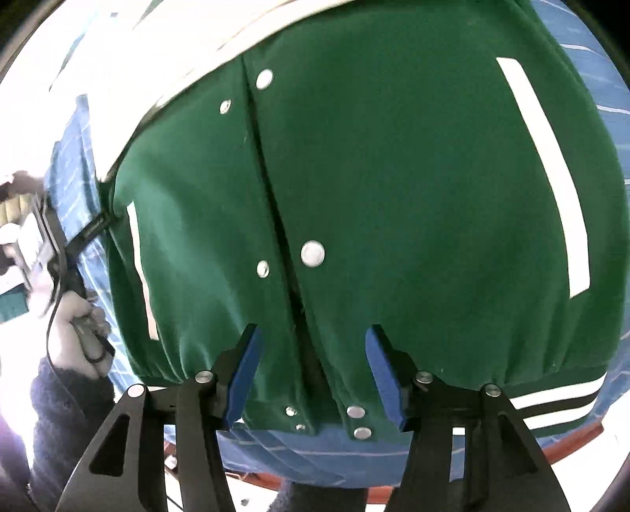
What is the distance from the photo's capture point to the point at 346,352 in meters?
0.122

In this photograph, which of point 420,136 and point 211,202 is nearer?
point 420,136

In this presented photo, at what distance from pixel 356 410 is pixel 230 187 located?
15.2 cm

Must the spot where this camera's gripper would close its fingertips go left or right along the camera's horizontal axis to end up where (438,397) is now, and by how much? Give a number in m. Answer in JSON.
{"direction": "right", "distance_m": 0.041}

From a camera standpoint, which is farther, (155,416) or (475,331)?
(475,331)

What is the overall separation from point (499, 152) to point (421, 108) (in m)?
0.043

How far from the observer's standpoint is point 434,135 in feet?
0.295

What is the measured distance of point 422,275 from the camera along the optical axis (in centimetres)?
10.4

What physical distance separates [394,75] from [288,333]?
0.147 m

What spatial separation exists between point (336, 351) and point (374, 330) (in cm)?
2.7

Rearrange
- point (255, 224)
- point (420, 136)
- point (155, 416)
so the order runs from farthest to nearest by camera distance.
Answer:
1. point (255, 224)
2. point (420, 136)
3. point (155, 416)

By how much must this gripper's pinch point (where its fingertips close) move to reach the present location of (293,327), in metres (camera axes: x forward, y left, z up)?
(0.002, 0.013, 0.002)

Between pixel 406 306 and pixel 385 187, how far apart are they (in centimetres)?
5.6

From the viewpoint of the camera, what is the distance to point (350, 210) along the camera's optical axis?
0.111 m

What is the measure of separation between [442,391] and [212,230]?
5.65 inches

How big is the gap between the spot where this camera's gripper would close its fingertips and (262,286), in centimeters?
3.9

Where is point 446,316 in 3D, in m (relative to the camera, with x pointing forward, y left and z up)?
(0.104, -0.063, -0.025)

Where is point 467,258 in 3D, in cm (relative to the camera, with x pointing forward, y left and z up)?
(9.6, -6.9, 0.3)

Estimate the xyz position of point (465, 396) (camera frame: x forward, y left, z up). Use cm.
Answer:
(6.5, -5.3, -4.6)

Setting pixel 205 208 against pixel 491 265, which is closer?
pixel 491 265

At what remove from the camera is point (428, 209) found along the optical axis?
98 mm

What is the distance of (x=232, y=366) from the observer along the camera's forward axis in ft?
0.284

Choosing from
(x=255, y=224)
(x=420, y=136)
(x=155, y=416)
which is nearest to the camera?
(x=155, y=416)

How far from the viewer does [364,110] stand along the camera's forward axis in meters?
0.098

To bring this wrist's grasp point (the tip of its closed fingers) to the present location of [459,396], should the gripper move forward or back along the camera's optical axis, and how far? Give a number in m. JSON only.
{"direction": "back", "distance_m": 0.064}

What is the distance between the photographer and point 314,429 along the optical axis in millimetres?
143

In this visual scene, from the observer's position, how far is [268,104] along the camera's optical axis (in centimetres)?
11.4
